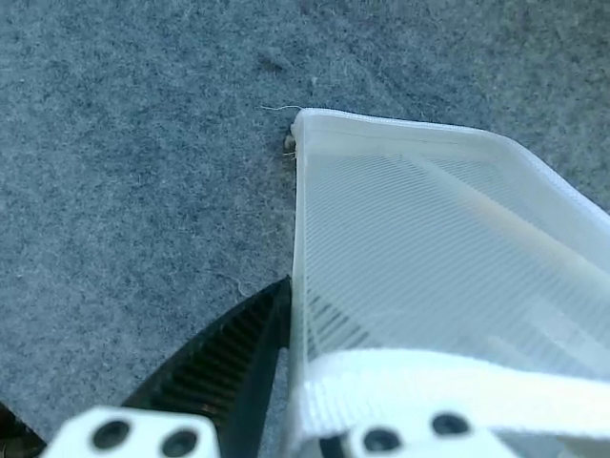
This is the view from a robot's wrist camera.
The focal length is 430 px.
Input: How much distance separates the camera from pixel (385, 126)?
Output: 10.0 inches
Input: camera to pixel (484, 211) distance pls
Output: 9.7 inches
Input: How far is pixel (108, 286) located from pixel (385, 126)?
Output: 7.6 inches
